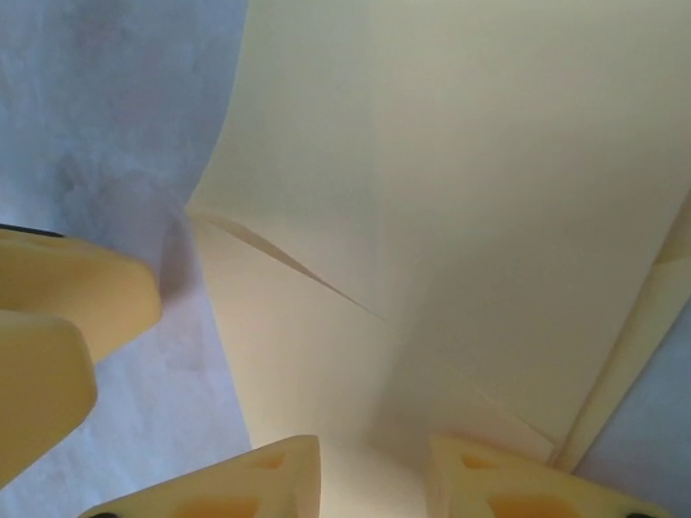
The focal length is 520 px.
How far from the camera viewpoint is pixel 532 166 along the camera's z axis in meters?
0.079

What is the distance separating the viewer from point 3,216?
20.6 cm

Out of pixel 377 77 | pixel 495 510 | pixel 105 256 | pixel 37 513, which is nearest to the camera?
pixel 495 510

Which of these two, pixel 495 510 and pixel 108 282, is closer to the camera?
pixel 495 510

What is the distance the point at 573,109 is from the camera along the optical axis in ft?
0.246

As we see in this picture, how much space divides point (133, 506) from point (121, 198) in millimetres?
106

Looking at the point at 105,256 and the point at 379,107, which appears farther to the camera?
the point at 105,256

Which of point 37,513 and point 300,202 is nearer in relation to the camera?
point 300,202

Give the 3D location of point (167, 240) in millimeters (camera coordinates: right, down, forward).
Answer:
(-47, -5, 140)

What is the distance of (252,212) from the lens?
11.9 centimetres

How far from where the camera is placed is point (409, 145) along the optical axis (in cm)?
9.3

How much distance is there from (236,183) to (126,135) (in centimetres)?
4.8

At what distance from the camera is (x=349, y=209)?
0.102 meters

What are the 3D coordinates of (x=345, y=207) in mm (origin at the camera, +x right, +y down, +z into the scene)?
(0, -10, 103)

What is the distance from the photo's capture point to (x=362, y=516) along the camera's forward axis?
0.346 ft

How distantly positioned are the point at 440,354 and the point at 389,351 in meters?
0.011

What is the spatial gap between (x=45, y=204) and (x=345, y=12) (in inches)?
5.34

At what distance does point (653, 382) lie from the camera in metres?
0.071

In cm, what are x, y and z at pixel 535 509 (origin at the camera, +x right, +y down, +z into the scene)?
(2.5, 3.4, 6.8)

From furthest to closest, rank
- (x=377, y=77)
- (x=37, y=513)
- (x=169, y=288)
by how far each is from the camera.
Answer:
(x=37, y=513) > (x=169, y=288) > (x=377, y=77)

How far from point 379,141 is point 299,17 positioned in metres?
0.033

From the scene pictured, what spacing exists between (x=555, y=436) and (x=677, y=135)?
4.8cm

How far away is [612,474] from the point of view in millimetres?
75
